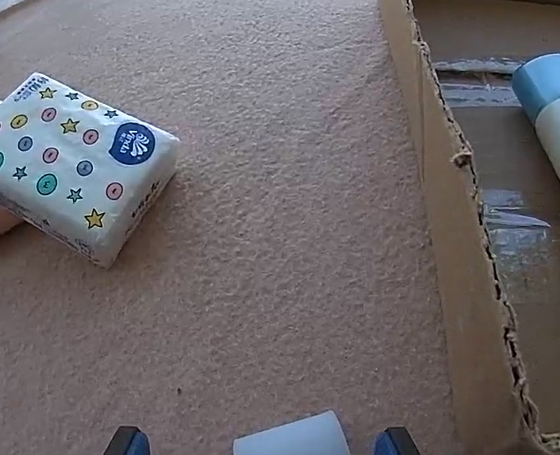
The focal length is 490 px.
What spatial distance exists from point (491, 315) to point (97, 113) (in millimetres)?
157

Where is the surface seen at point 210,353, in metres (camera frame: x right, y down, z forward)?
(-0.022, 0.040, 0.152)

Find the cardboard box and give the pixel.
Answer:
(447, 203)

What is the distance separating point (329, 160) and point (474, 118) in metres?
0.064

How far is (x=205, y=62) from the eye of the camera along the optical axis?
24.4 centimetres

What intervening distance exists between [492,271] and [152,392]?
0.111 metres

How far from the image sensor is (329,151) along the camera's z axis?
194mm

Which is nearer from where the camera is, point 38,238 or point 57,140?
point 57,140

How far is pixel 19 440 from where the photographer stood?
0.466ft

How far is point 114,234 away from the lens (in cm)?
16.3

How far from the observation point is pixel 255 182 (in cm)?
19.0

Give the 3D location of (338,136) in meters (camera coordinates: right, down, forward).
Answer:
(0.024, -0.038, 0.199)

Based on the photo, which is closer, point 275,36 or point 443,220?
point 443,220

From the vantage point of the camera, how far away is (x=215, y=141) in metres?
0.207

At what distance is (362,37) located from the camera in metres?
0.238

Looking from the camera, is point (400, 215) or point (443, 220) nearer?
point (443, 220)

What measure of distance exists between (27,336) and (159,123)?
11.2cm

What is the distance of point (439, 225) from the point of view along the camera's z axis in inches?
5.52
